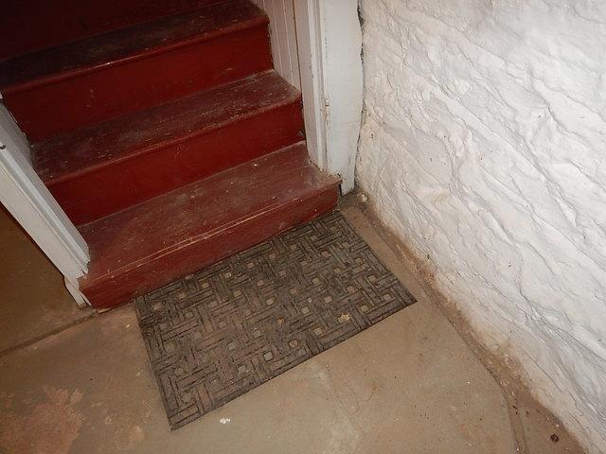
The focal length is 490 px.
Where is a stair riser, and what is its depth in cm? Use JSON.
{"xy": [207, 251], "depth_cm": 149.1}
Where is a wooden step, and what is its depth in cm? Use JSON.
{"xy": [169, 146], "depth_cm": 142.8}
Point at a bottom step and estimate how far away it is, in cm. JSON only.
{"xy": [203, 224], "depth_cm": 146.9}
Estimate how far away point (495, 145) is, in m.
1.06
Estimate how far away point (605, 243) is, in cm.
92.9
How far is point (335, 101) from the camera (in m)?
1.42
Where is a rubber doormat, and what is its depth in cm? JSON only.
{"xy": [262, 314], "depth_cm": 143.8}
